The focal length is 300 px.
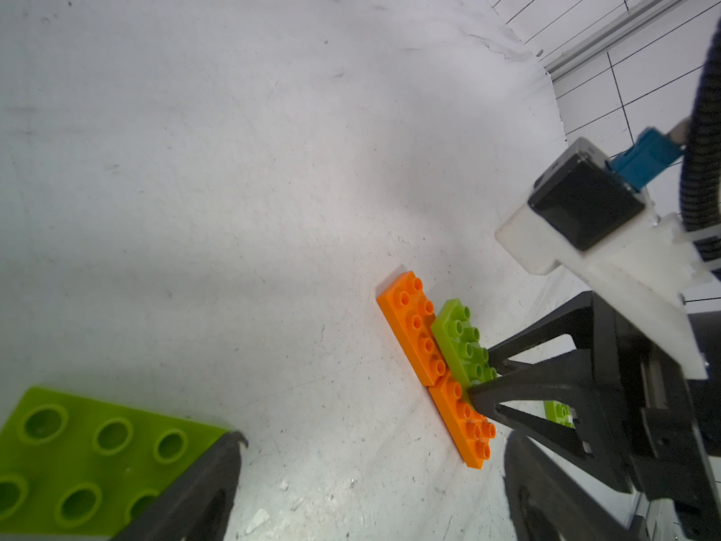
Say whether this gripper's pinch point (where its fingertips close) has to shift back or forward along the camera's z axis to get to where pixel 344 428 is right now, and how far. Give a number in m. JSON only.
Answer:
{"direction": "forward", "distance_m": 0.058}

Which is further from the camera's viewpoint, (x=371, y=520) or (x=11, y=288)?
(x=371, y=520)

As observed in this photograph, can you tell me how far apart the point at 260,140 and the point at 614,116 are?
738 mm

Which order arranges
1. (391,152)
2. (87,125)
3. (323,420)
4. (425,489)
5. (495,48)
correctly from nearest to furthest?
(87,125)
(323,420)
(425,489)
(391,152)
(495,48)

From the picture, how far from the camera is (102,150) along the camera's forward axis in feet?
0.36

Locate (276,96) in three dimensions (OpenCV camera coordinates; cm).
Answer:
(-4.6, -9.0, 16.7)

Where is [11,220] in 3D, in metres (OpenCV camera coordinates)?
(-0.106, -0.014, 0.091)

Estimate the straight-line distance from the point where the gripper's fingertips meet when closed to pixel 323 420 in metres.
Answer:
0.06

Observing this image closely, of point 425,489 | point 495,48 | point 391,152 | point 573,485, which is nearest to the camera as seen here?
point 573,485

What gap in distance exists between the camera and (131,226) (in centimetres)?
11.1

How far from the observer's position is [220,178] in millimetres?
136

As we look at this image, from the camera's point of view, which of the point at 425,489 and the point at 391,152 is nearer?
the point at 425,489

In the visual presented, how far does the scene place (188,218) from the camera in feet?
0.41

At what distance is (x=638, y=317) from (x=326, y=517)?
6.04 inches

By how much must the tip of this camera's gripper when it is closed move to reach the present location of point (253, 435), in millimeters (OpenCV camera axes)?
(-43, 13, 29)

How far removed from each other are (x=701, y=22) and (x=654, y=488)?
758mm

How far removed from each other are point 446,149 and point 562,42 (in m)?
0.54

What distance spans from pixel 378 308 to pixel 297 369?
63 millimetres

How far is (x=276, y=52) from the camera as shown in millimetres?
173

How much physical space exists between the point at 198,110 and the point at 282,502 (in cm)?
16.4

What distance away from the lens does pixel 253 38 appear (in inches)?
6.48

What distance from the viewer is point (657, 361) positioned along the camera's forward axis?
13.1 centimetres

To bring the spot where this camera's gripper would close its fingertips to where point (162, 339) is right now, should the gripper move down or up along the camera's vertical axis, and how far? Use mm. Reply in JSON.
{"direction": "up", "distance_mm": 27}

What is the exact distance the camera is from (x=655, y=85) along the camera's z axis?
21.92 inches

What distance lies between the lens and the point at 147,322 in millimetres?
108

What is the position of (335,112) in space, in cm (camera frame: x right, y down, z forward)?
(-1.6, -9.5, 19.6)

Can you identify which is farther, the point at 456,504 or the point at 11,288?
the point at 456,504
